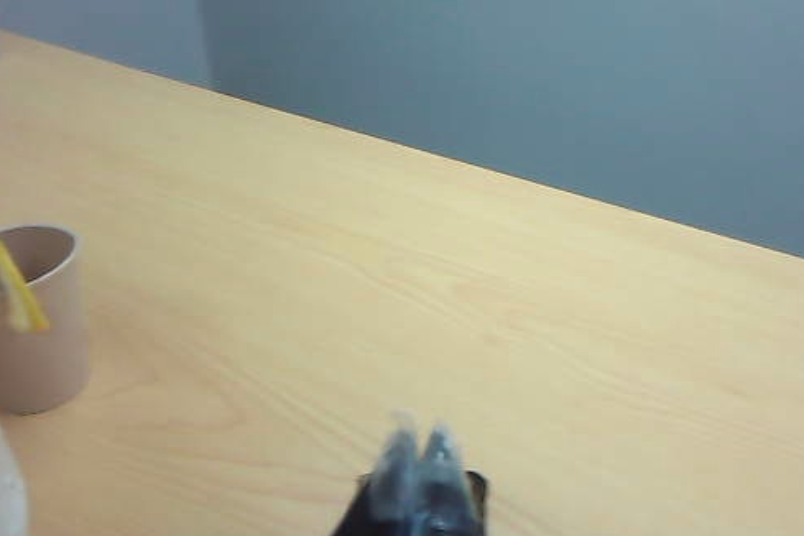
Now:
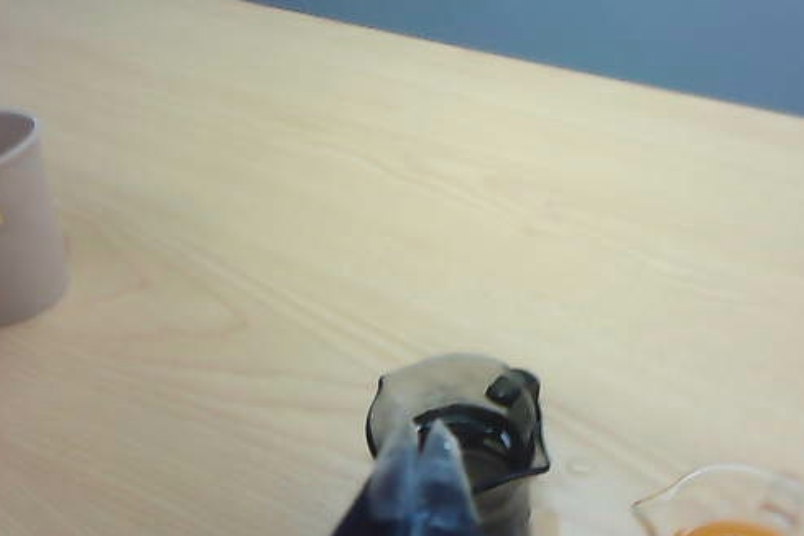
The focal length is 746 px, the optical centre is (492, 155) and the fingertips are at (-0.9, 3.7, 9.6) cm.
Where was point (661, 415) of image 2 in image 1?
[589, 512]
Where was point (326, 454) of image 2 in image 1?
out of view
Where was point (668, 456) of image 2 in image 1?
out of view
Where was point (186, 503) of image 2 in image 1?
out of view
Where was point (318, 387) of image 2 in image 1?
[306, 479]
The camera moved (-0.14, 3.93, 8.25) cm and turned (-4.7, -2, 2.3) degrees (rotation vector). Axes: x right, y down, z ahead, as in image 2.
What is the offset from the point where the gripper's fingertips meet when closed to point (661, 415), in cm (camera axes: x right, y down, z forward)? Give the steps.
Match in image 1: (589, 512)
Lens distortion: small
Corrected for the turn = (589, 512) rotated by (4.7, 2, -2.3) degrees = (624, 437)
Parallax in x = 624 − 661 = -37 px
Pixels from centre = 624 − 492 = 132 px
Depth = (focal length × move right − pixels from centre × move ahead) ÷ parallax = (746 × (-0.14) − 132 × 8.25) ÷ (-37) = (-104.44 − 1089) ÷ (-37) = -1193.44 ÷ (-37) = 32.3 cm
Right of the camera = (x − centre x) × depth ÷ focal length = (661 − 492) × 32.3 ÷ 746 = 7.3 cm
Down from the camera = (y − centre y) × depth ÷ focal length = (415 − 155) × 32.3 ÷ 746 = 11.3 cm
Offset = (right, down, depth) − fingertips = (7.3, 11.3, 32.3) − (-0.9, 3.7, 9.6) = (8.2, 7.6, 22.7) cm
Between the fingers? no
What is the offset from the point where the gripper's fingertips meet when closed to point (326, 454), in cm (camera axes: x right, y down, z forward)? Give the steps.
Match in image 1: out of view, so can't triangulate
Estimated depth ≈ 31.3 cm
Right of the camera = (x − centre x) × depth ÷ focal length = (326 − 492) × 31.3 ÷ 746 = -7.0 cm
Down from the camera = (y − centre y) × depth ÷ focal length = (454 − 155) × 31.3 ÷ 746 = 12.5 cm
Offset = (right, down, depth) − fingertips = (-7.0, 12.5, 31.3) − (-0.9, 3.7, 9.6) = (-6.1, 8.8, 21.7) cm
Between the fingers? no
